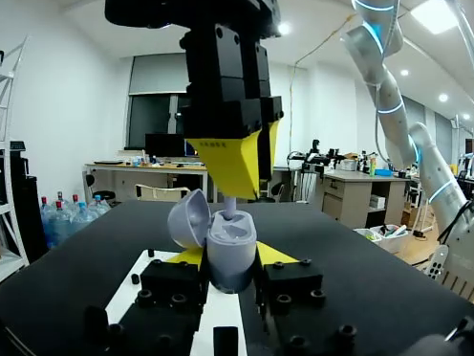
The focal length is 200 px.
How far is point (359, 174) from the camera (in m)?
1.942
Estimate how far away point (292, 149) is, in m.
2.835
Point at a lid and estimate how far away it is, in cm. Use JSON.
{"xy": [189, 215], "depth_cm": 10.6}
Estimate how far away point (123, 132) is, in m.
2.769
